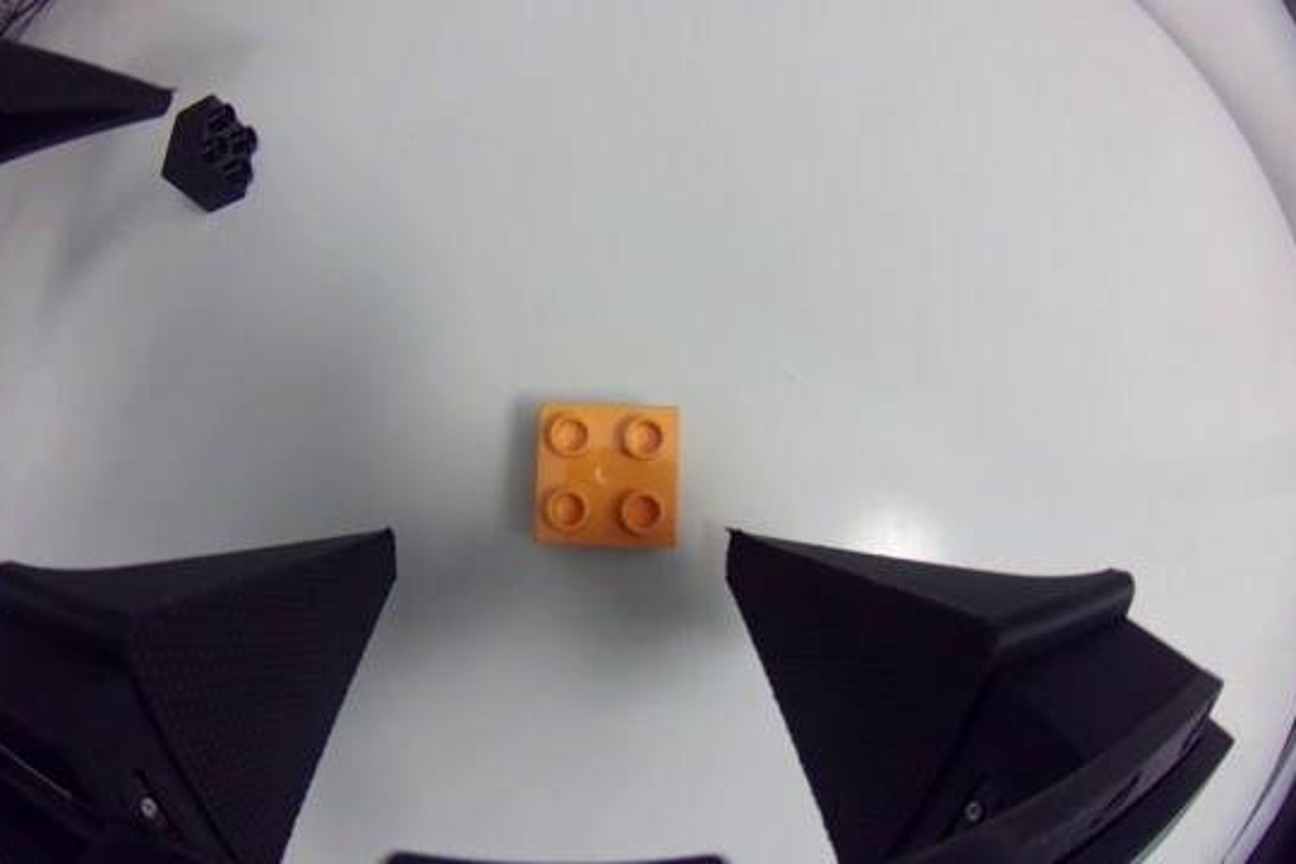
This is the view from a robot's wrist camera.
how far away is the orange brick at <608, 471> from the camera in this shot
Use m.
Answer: 0.12
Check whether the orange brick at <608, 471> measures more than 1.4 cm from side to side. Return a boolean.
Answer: True
